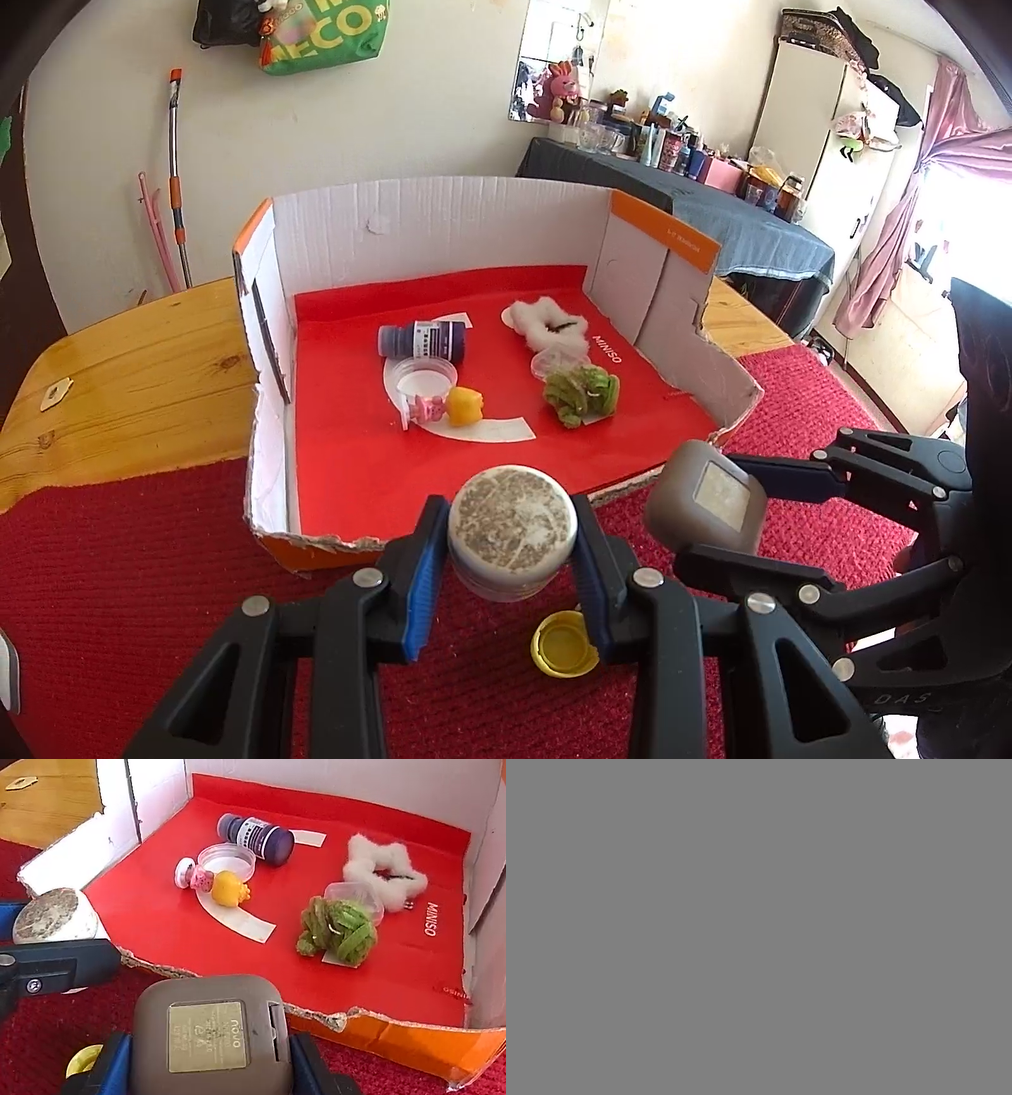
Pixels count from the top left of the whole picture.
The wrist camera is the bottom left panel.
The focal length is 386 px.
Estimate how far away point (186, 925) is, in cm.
23.8
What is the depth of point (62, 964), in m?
0.126
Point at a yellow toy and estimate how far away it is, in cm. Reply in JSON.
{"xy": [228, 887], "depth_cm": 23.7}
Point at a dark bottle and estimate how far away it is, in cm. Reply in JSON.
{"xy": [254, 835], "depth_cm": 26.9}
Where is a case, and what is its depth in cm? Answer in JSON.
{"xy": [210, 1050], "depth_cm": 10.8}
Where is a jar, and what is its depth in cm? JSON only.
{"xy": [53, 917], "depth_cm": 13.9}
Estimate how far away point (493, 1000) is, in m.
0.148
